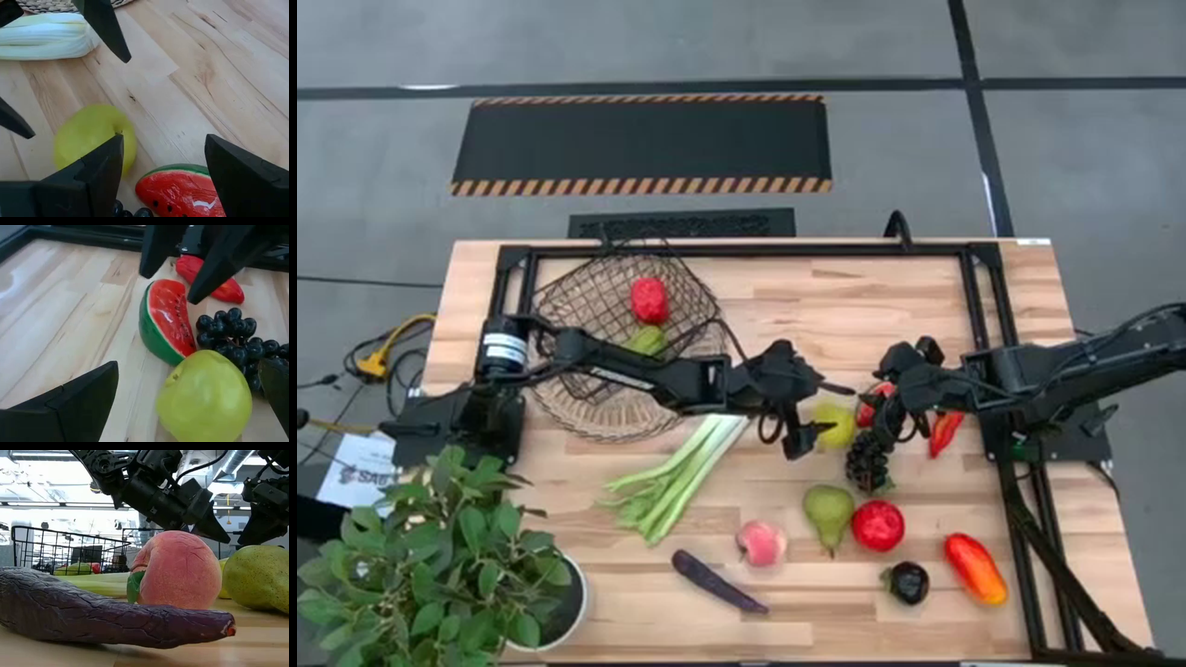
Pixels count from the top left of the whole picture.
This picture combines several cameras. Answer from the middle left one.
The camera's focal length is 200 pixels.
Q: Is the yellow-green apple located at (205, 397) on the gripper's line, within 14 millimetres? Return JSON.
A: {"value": false}
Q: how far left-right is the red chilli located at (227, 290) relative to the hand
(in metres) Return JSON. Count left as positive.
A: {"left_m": -0.072}
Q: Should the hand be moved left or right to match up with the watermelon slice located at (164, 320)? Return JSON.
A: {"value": "left"}
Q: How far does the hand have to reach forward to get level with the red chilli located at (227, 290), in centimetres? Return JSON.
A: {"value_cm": 19.3}
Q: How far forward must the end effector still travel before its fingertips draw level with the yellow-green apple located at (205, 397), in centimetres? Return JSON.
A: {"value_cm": 1.3}
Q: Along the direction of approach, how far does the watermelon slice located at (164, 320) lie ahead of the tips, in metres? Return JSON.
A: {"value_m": 0.118}
